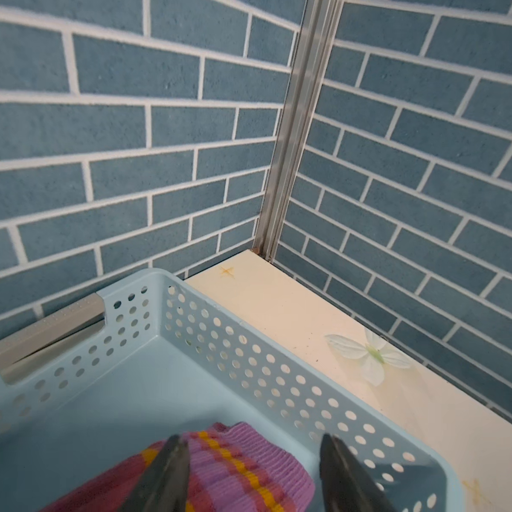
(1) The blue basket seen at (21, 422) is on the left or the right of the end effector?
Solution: I'm going with left.
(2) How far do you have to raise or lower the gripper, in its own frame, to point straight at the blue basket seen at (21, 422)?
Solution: You'd move 0.107 metres down.
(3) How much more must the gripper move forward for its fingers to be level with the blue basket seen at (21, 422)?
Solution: Close to 0.088 metres.
